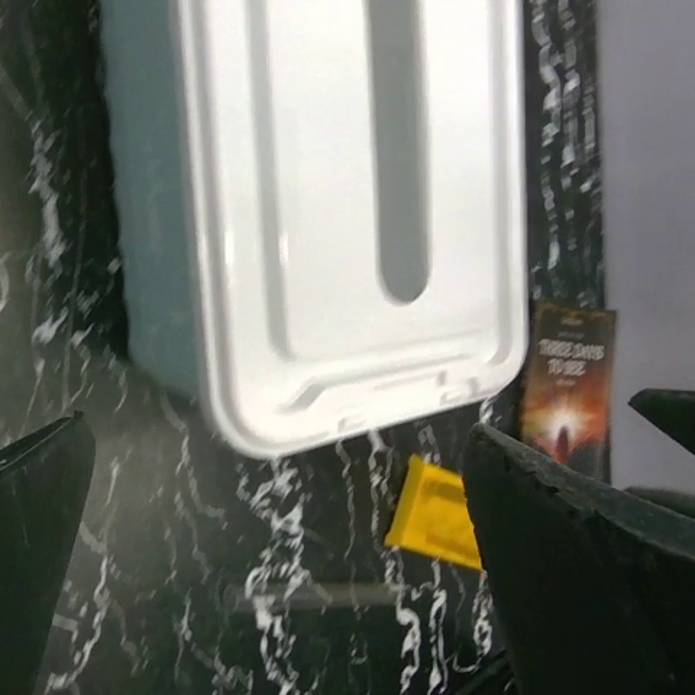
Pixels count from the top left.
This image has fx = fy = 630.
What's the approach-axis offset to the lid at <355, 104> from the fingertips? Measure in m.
Roughly 0.182 metres.
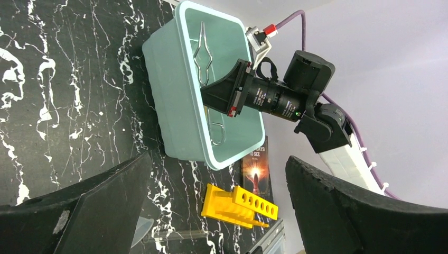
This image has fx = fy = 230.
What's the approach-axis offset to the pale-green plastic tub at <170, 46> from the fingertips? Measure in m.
Roughly 0.281 metres.
